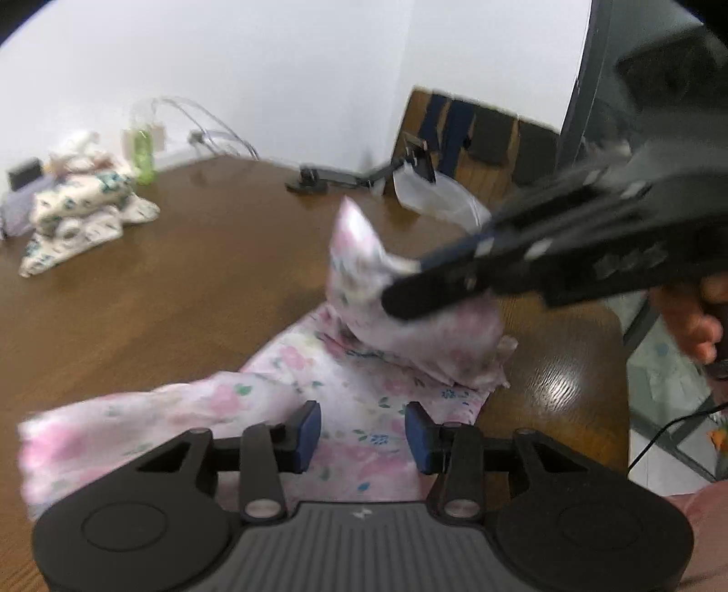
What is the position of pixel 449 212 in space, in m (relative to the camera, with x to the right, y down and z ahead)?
(0.178, -0.242, 0.670)

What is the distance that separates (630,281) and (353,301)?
4.41 inches

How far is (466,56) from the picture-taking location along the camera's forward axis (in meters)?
0.792

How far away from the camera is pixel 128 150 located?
0.394 m

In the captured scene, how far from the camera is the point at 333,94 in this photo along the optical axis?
2.529 ft

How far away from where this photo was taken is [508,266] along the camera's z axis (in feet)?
0.314

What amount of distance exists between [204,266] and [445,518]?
0.901 ft

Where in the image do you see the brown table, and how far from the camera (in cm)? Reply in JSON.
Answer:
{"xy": [159, 319], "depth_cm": 21.1}

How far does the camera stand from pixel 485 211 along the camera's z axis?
2.029ft

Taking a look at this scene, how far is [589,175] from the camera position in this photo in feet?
0.363

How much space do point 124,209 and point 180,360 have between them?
26.1 centimetres

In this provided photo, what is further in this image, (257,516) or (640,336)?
(640,336)

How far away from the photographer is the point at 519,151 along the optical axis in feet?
2.078

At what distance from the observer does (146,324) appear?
0.205 m

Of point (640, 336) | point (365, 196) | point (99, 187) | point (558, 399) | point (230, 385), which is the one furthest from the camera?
point (640, 336)

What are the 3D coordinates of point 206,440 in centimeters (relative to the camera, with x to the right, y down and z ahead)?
(-4.5, 3.2, 8.5)

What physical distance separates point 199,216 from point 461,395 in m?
0.331

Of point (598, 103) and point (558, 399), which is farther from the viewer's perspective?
point (598, 103)
